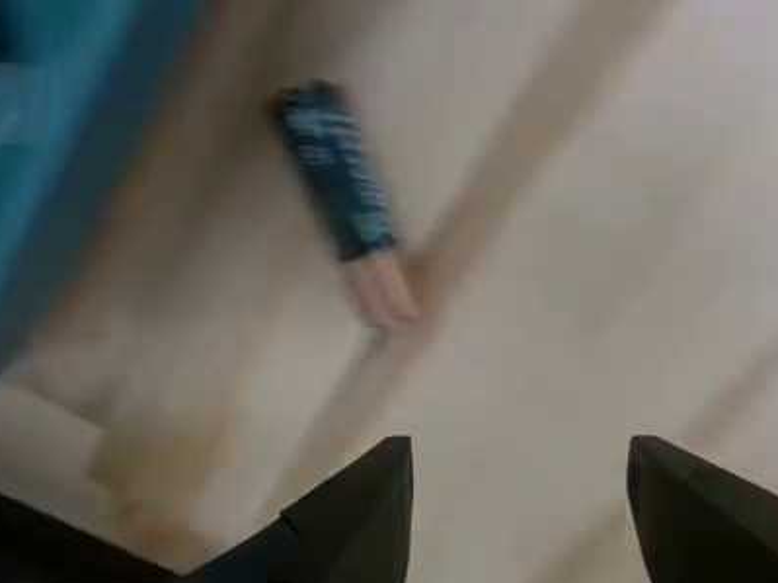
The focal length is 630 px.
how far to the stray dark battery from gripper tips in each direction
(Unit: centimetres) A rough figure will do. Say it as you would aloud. left three centimetres / up four centimetres / forward four centimetres
